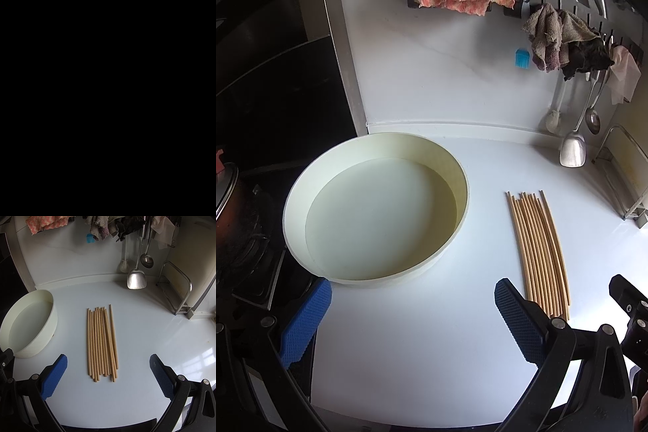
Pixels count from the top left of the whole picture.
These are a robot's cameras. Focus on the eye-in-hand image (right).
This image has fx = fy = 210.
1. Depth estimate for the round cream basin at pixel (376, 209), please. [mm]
328mm
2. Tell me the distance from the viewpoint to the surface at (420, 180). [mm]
368mm
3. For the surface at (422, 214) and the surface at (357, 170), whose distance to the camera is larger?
The surface at (357, 170)
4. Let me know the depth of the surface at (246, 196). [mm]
247mm
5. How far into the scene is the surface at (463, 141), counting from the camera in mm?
485mm
